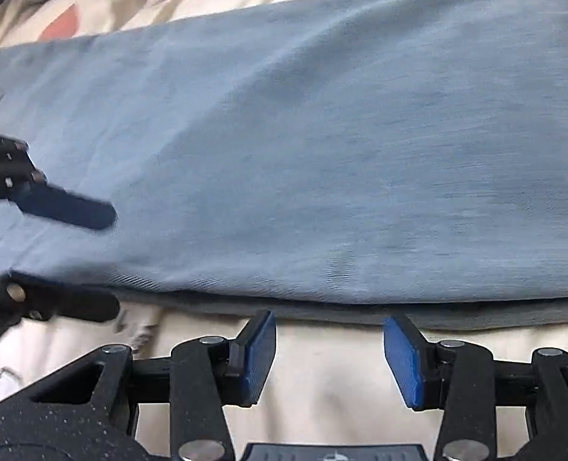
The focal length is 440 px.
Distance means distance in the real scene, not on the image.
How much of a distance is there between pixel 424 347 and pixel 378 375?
0.088 m

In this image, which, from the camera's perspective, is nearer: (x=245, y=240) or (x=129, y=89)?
(x=245, y=240)

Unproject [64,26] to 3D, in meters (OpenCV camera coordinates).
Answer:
(-0.271, -0.238, 0.451)

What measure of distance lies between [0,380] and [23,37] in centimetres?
43.9

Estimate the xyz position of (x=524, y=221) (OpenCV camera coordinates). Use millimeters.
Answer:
(106, -3, 178)

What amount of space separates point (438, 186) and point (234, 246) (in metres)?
0.109

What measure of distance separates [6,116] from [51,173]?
0.572 feet

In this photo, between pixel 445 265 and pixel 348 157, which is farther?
pixel 348 157

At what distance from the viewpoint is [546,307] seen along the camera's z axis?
0.156 metres

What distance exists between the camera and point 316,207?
22.9cm

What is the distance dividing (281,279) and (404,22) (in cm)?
19.5

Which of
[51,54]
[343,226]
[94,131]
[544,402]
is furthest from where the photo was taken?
[51,54]

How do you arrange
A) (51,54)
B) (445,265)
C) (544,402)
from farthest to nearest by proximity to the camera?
(51,54) > (445,265) > (544,402)

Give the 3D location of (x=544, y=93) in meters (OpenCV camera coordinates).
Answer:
(0.140, -0.074, 0.204)

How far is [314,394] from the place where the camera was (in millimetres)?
183

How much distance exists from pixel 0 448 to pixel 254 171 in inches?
8.51

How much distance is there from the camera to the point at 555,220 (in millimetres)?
171

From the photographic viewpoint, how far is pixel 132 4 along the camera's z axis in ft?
1.520

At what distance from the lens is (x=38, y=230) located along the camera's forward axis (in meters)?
0.324

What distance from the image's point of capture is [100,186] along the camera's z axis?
313 mm

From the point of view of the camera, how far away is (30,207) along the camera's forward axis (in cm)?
18.4

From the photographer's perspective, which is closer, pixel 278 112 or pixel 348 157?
pixel 348 157

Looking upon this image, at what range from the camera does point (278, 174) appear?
0.249 m
